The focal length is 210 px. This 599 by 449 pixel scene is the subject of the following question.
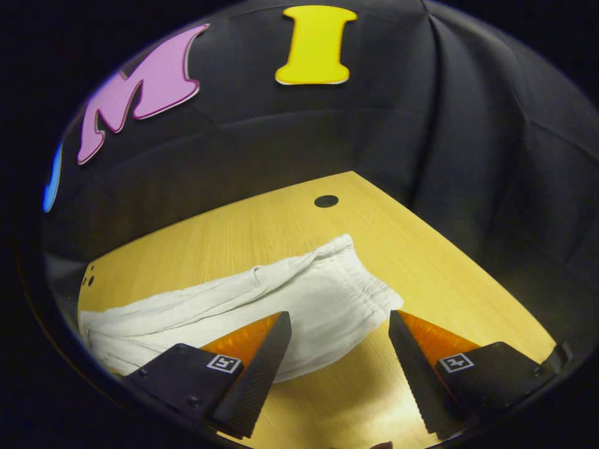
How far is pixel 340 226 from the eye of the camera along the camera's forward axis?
35.3cm

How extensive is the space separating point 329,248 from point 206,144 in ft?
1.177

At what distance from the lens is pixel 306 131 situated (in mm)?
426

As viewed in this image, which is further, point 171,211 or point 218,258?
point 171,211

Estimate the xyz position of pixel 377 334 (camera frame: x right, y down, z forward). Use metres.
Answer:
(0.076, 0.132, 0.167)

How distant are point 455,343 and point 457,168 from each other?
0.550m

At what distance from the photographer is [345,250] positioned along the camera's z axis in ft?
0.934

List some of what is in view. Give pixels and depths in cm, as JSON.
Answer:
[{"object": "white trousers", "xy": [234, 305], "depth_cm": 23.1}, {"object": "wooden bench", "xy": [434, 261], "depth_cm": 23.5}]

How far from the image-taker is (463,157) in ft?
1.226

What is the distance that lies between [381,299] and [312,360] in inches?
4.43

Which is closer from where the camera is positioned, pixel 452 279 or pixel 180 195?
pixel 452 279

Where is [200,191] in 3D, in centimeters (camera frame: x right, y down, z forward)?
(-25.5, -9.3, 46.0)

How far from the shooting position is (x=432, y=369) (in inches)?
1.98

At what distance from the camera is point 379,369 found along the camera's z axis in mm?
133

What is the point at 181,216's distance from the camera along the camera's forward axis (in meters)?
0.483

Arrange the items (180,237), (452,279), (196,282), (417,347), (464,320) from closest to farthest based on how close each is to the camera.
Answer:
(417,347)
(464,320)
(452,279)
(196,282)
(180,237)

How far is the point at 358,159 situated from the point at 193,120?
449 mm

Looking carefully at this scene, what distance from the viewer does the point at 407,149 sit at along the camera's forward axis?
1.639ft
